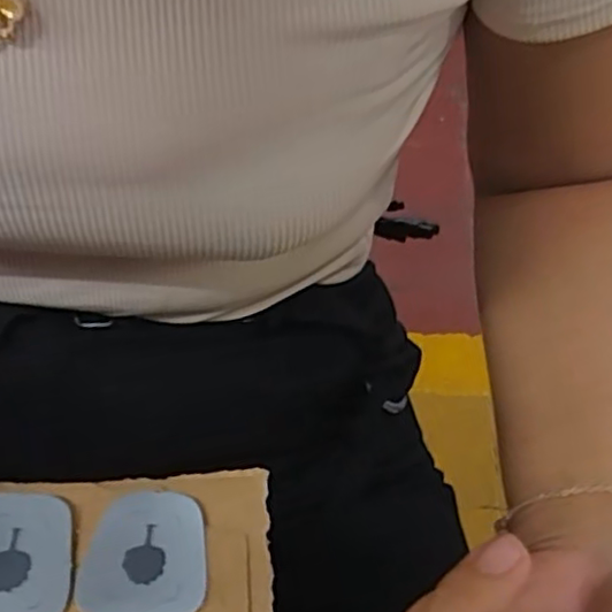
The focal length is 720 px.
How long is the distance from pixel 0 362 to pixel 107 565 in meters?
0.16

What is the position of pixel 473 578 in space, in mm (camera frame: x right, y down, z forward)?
(38, 62, 161)

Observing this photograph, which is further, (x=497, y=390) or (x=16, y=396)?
(x=16, y=396)

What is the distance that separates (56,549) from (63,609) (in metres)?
0.02

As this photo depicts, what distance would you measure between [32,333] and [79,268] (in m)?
0.07

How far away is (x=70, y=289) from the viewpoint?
0.30 metres

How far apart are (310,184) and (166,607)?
0.440 feet

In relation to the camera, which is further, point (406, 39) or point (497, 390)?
point (497, 390)

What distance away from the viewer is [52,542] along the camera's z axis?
0.670 ft

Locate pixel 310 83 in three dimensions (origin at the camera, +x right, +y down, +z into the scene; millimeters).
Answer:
(1, -62, 202)

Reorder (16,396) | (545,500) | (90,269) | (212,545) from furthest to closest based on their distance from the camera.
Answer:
1. (16,396)
2. (90,269)
3. (545,500)
4. (212,545)

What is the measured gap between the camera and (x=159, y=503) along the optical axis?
0.704ft

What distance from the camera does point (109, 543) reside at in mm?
205

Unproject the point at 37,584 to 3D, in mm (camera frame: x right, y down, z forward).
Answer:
(-73, 76, 198)

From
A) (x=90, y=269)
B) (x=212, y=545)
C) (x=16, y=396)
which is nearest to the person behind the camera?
(x=212, y=545)

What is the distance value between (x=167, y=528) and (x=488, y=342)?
161 millimetres

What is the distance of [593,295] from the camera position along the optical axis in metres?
0.28

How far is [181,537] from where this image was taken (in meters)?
0.21

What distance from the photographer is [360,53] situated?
0.662ft

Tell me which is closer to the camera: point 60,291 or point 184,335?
point 60,291

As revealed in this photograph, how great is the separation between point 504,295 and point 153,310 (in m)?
0.15

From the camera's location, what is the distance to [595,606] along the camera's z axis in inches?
7.20

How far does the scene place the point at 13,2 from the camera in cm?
18.4
